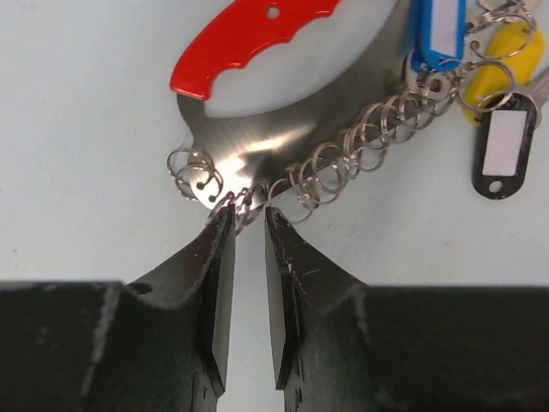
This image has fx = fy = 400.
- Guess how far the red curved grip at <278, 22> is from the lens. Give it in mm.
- 186mm
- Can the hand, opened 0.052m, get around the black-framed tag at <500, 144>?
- yes
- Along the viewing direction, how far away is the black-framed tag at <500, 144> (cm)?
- 18.2cm
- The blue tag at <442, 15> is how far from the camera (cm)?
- 17.4cm
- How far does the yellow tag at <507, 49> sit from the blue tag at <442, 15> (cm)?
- 3.5cm
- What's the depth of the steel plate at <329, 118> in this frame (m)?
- 0.190m
